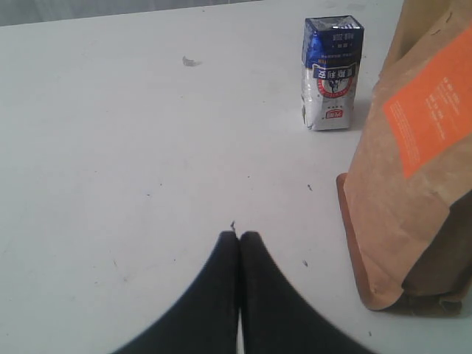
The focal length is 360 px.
The estimated depth of the pouch near column 420, row 170 from the camera is 17.4 cm.
The off-center distance of the pouch near column 420, row 170 from the gripper centerline is 8.7 cm to the right.
